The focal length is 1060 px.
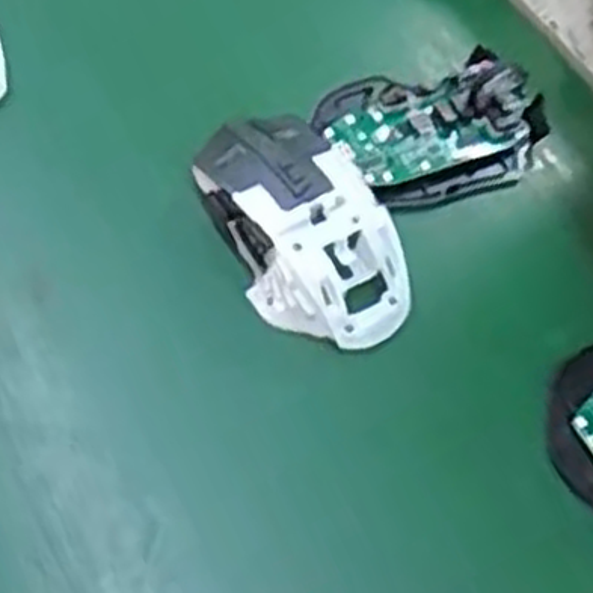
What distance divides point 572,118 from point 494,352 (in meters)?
0.192

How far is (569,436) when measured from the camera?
0.440 meters

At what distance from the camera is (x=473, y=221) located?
0.493 m

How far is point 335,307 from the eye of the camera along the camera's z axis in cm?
44.0

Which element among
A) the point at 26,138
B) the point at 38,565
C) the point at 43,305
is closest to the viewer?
the point at 38,565

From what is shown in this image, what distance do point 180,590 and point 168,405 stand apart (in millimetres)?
74

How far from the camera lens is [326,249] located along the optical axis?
438 millimetres

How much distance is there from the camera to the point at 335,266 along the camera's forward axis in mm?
441

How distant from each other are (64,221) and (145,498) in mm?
134

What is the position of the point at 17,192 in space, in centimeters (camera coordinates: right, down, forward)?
(-12.7, -4.7, 47.3)

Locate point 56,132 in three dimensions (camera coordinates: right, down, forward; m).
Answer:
(-0.114, -0.078, 0.497)

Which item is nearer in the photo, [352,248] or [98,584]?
[98,584]

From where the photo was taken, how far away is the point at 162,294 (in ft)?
1.495

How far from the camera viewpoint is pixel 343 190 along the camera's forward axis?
446mm

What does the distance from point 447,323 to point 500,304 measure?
0.089 feet

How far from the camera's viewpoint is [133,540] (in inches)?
15.77

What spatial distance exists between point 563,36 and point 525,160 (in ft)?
0.295

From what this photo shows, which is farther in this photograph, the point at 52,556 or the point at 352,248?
the point at 352,248

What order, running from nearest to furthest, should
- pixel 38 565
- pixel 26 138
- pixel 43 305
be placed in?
pixel 38 565, pixel 43 305, pixel 26 138

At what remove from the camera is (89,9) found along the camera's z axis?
1.738 feet

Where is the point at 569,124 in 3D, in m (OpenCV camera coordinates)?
(0.147, -0.093, 0.588)

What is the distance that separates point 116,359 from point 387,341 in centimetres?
11.3

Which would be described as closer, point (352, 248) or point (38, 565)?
point (38, 565)
